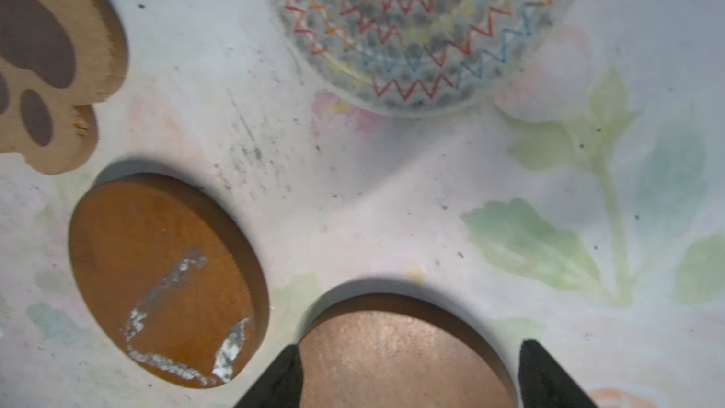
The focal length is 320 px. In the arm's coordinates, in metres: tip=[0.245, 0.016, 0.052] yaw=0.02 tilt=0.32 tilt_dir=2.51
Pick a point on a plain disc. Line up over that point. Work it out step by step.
Plain disc: at (403, 387)
Spot straight below the gripper: (431, 272)
Error right in the image ~ -0.009 m
Error up in the image ~ -0.047 m
Image right, in the arm's axes = (cos(yaw), sin(yaw)) = (cos(0.02), sin(0.02)) = (1.000, 0.020)
Image up, in the arm's axes = (-sin(yaw), cos(yaw)) = (-0.020, 1.000)
Move = error right * image right + error up * image up = -0.009 * (1.000, 0.020) + (-0.047) * (-0.020, 1.000) = (-0.008, -0.047) m
Target = tip + move = (0.245, 0.016) + (-0.008, -0.047) = (0.237, -0.031) m
Distance to move = sqrt((-0.008)**2 + (-0.047)**2) = 0.048 m
Lined up to begin with (within 0.02 m)? 0.048 >= 0.02, so no
